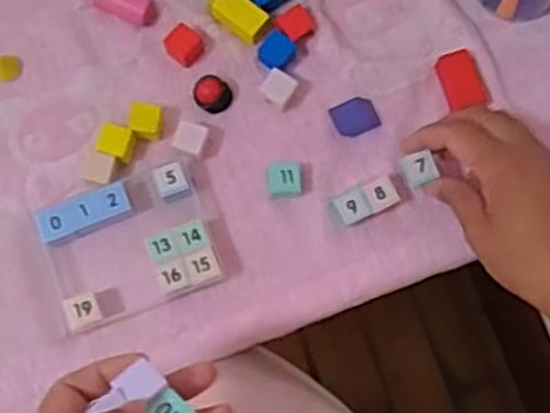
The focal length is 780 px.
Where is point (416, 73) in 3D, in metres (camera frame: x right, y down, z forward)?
(0.102, -0.096, 0.570)

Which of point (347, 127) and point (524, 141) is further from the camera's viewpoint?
point (347, 127)

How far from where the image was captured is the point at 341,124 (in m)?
0.550

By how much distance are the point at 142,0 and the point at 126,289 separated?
209 mm

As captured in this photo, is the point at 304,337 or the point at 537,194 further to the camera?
the point at 304,337

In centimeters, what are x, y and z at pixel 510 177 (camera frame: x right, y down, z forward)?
(13.5, -1.6, 45.5)

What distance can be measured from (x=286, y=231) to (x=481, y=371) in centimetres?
61.4

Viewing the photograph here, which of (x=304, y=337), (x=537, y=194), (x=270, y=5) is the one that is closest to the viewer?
(x=537, y=194)

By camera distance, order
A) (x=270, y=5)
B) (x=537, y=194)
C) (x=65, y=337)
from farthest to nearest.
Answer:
(x=270, y=5) > (x=65, y=337) > (x=537, y=194)

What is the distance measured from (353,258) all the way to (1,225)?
0.245 metres

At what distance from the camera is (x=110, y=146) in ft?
1.758

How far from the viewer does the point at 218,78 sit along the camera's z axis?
1.819ft

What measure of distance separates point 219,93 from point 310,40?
78mm

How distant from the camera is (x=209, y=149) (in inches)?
21.85

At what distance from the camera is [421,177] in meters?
0.520

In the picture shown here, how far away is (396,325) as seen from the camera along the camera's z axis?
106.7cm

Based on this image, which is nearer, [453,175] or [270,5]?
[453,175]

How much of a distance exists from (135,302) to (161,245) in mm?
47

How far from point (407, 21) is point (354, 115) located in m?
0.090

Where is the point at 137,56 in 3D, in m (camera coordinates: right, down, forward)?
(-0.101, -0.110, 0.571)

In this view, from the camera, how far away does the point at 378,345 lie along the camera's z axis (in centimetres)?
106.4

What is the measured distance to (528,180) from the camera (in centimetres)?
45.3

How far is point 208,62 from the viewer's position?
1.860 ft
